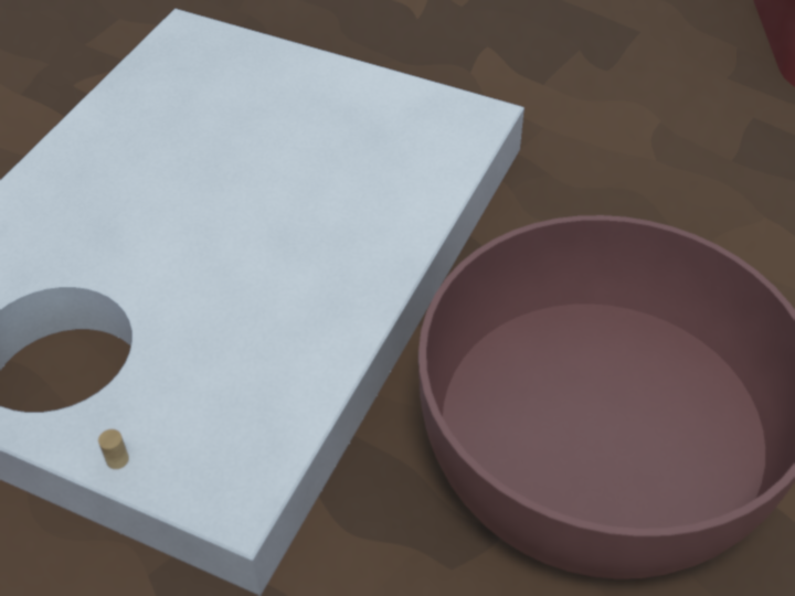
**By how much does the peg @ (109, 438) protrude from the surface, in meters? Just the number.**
0.008

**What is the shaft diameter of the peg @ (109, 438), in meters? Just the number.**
0.005

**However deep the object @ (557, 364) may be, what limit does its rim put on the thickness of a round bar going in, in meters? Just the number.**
0.077

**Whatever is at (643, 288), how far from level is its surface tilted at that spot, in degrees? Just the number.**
74

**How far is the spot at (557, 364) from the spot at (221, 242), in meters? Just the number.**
0.083

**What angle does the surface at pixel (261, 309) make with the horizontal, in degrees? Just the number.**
0

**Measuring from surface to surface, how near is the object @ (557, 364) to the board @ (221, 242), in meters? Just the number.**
0.010

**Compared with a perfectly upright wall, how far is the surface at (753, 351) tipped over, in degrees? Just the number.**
13

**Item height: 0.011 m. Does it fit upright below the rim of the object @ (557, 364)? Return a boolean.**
true

